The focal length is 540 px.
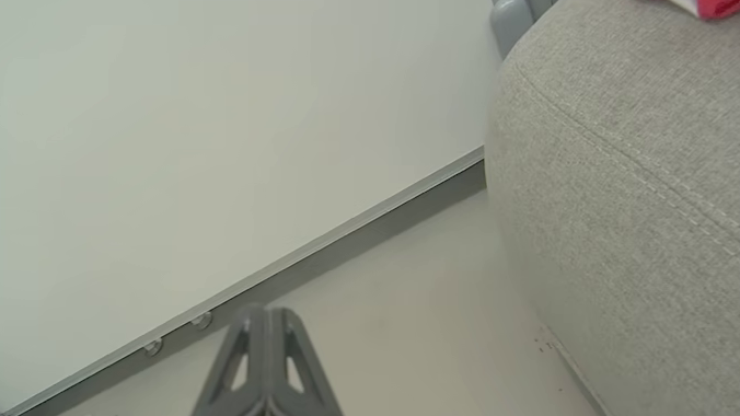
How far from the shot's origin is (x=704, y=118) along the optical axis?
0.857ft

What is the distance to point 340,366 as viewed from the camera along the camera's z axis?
65.7 centimetres

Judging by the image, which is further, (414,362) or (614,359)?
(414,362)

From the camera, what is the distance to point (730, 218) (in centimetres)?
23.1

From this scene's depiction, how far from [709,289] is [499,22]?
1.604 ft

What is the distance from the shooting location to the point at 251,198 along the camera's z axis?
0.717 metres

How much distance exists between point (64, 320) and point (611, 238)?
73.7 cm

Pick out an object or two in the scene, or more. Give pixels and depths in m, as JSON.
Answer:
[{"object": "seat", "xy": [730, 245], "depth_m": 0.228}]

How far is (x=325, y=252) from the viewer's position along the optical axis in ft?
2.577

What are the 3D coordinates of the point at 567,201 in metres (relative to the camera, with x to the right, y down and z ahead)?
(0.099, -0.001, 0.315)

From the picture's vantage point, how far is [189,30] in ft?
1.984

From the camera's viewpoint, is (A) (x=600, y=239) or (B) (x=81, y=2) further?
(B) (x=81, y=2)

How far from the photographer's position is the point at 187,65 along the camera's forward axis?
620 mm

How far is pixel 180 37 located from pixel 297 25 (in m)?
0.126

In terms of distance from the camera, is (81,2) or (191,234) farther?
(191,234)

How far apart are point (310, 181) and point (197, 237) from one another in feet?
0.553

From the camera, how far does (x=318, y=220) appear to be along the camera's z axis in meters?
0.755

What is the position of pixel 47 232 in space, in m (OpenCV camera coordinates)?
(-0.420, 0.023, 0.667)
